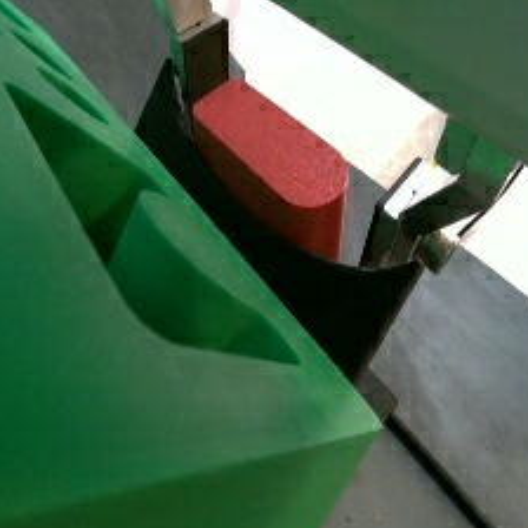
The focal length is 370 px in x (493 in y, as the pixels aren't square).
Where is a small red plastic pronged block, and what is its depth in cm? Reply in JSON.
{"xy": [295, 182], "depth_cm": 11.2}
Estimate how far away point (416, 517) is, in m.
0.196
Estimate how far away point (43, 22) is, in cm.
31.7
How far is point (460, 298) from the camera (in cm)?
36.6
